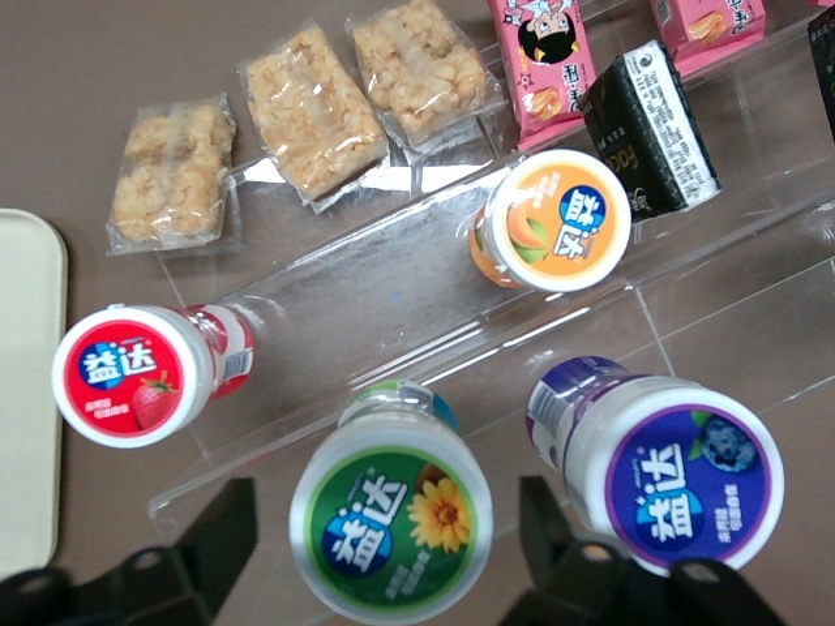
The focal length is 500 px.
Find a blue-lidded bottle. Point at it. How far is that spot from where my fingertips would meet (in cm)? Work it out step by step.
Where the fingertips would meet: pixel (391, 486), depth ≈ 15.5 cm
Blue-lidded bottle: pixel (675, 474), depth ≈ 13.2 cm
Forward = object depth − fingertip depth = 13.2 − 15.5 = -2.3 cm
Right of the fingertips ≈ 7.7 cm
Down from the fingertips ≈ -1.1 cm
Total distance = √(forward² + right² + down²) = √((-2.3)² + 7.7² + (-1.1)²) = 8.1 cm
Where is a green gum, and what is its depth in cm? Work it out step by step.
Pixel: (390, 515)
Opposite edges: (305, 580), (473, 454)
Span in pixels = √((473 − 305)² + (580 − 454)²) = 210 px
Real span ≈ 5.5 cm
Depth = focal length × real span / span in pixels = 500 × 5.5 / 210 = 13.1 cm
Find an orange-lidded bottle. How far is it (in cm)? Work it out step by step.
Pixel: (553, 219)
Opposite edges: (526, 286), (586, 154)
Span in pixels = √((586 − 526)² + (286 − 154)²) = 145 px
Real span ≈ 5.5 cm
Depth = focal length × real span / span in pixels = 500 × 5.5 / 145 = 19.0 cm
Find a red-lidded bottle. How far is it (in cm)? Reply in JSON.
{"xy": [132, 376], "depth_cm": 18.9}
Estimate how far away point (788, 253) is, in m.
0.36
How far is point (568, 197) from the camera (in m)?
0.19
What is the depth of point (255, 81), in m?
0.33
